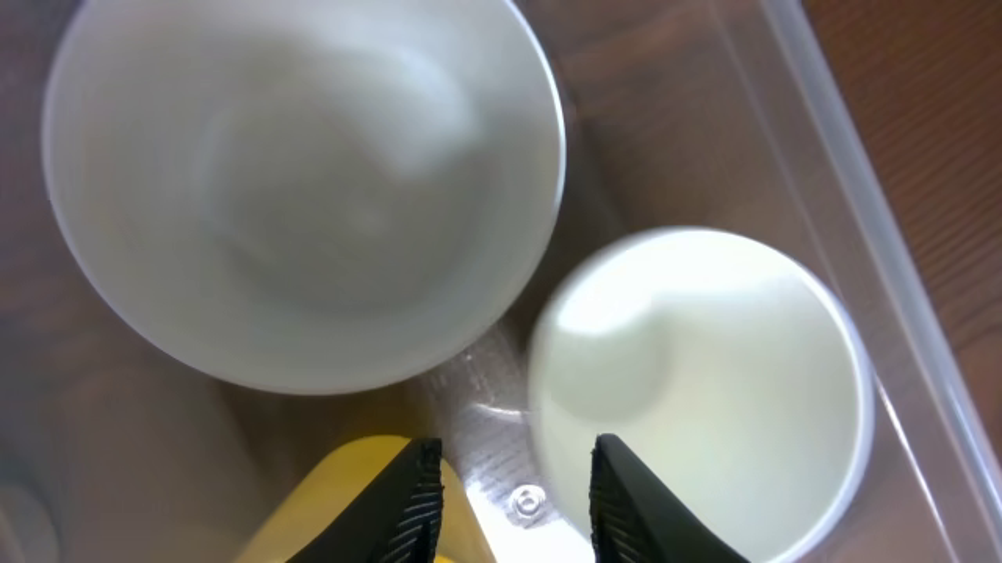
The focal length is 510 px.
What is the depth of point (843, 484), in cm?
10.9
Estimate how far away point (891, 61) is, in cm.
21.4
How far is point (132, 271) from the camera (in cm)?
12.1
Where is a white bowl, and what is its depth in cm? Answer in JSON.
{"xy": [304, 147], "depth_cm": 17.1}
